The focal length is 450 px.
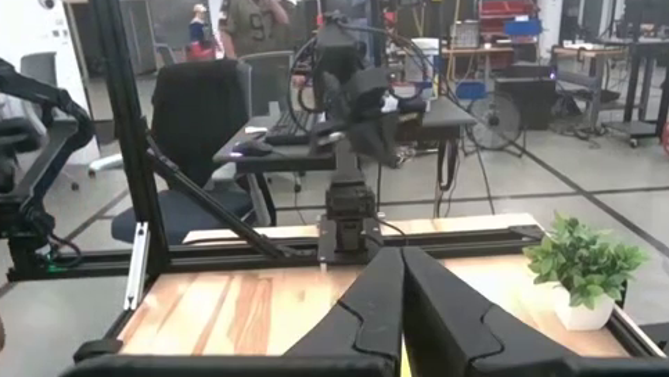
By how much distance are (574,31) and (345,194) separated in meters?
4.480

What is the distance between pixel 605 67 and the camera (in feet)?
14.117

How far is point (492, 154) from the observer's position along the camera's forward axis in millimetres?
4343

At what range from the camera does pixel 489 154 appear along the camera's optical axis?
4346 millimetres

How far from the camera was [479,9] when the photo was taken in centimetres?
419.2

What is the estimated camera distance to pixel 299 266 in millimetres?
846

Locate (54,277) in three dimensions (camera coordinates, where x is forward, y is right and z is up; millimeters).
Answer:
(875, -530, -170)

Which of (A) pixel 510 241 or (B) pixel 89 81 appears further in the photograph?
(B) pixel 89 81

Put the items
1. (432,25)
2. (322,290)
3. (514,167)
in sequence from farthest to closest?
(514,167) → (432,25) → (322,290)

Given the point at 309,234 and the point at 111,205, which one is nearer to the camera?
the point at 309,234

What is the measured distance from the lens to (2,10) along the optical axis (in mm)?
3506

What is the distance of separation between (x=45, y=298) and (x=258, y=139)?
1.712 meters

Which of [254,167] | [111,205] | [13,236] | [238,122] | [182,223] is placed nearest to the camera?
[13,236]

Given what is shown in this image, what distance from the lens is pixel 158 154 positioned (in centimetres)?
79.3

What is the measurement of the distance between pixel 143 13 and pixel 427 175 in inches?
110.13

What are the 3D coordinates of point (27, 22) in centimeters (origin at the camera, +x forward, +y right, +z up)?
(365.3, -243.7, 131.4)

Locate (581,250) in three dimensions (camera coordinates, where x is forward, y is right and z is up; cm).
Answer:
(57.7, 32.7, -8.2)

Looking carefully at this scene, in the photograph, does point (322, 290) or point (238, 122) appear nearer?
point (322, 290)

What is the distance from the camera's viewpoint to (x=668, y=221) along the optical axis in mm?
2839

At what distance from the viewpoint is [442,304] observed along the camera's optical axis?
74 millimetres

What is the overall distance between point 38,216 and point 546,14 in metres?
4.623

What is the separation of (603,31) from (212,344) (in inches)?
192.71

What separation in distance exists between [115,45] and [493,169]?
3650 millimetres
